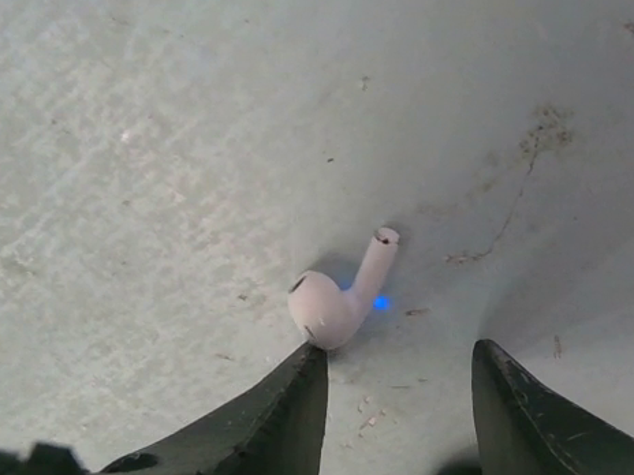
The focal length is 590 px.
range to the white earbud seen at (328, 305) from gripper tips: 2.3 cm.
